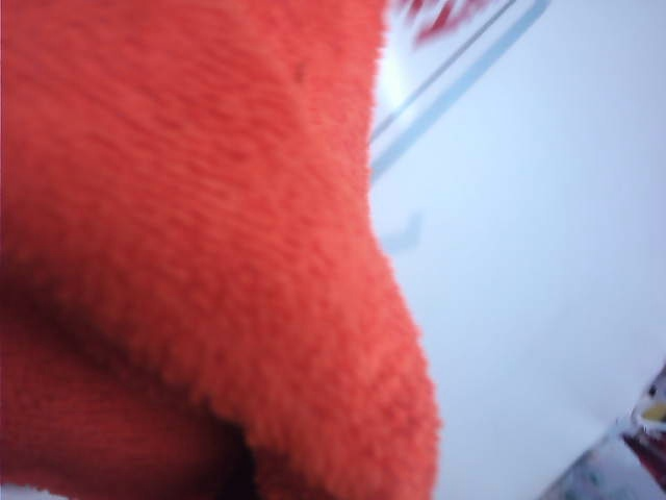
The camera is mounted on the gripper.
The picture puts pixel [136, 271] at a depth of 6.2 centimeters.
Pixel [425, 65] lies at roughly 13.3 centimeters from the camera.
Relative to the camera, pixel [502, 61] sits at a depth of 17.8 centimeters.
